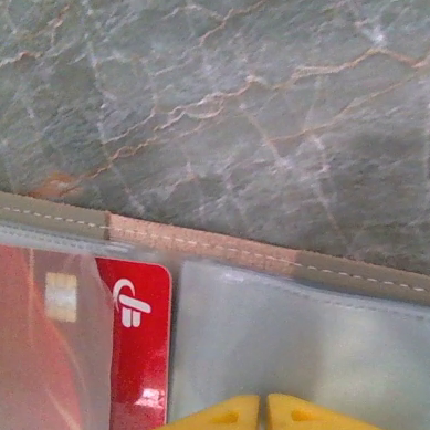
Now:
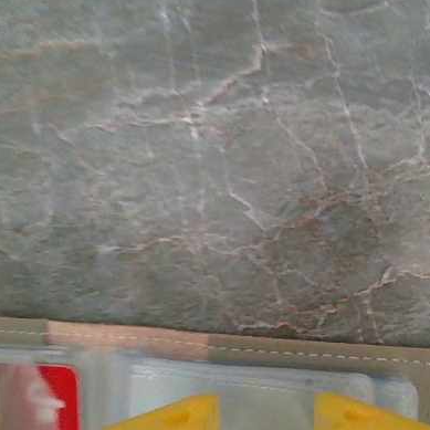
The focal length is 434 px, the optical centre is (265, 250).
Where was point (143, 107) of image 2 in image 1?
out of view
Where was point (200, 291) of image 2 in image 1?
out of view
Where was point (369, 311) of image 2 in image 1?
[90, 11]
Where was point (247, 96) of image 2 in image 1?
out of view
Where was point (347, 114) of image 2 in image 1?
out of view
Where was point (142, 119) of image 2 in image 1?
out of view
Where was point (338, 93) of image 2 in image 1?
out of view
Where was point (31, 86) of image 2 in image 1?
out of view
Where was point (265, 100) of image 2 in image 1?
out of view
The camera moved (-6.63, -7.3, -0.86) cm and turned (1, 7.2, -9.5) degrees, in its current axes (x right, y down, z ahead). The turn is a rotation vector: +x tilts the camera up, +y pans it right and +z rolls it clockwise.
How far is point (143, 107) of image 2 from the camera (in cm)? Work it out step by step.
In image 1: out of view, so can't triangulate
Estimated depth ≈ 10.5 cm
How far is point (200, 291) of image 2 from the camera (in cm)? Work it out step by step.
In image 1: out of view, so can't triangulate
Estimated depth ≈ 10.7 cm
